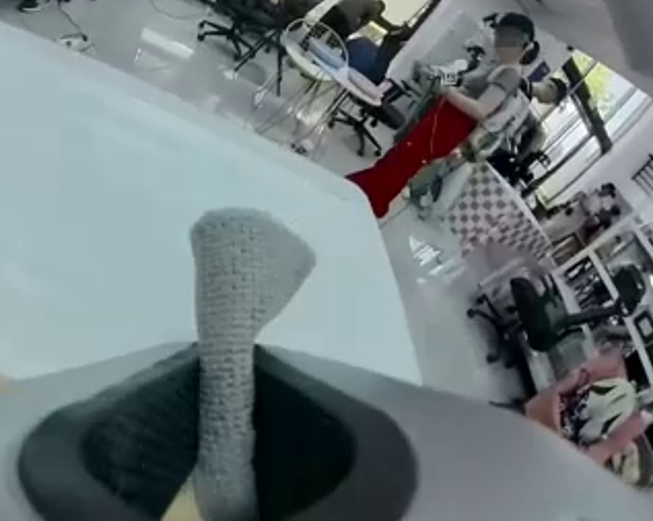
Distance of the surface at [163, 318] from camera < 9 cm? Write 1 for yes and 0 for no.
0
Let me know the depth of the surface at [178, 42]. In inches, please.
80.9 in
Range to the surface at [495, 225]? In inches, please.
95.5 in
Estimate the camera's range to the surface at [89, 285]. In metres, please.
0.153 m
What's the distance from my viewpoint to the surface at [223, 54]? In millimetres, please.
2400 mm
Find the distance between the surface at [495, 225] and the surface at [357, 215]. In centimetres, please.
239.0 cm
